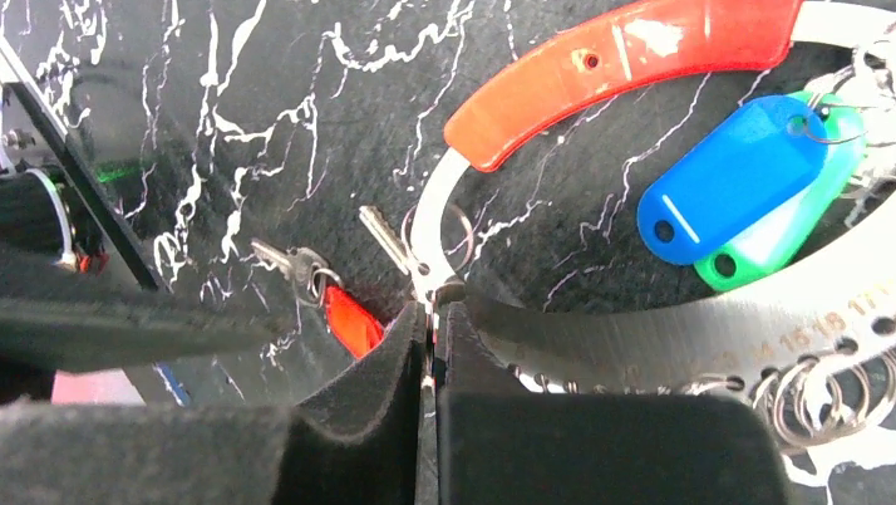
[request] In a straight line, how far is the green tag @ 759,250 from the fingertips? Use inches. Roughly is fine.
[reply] 3
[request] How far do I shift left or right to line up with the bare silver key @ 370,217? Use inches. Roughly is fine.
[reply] left 1
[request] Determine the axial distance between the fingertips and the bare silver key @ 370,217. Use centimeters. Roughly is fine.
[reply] 5
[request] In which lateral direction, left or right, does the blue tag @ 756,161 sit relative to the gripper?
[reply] right
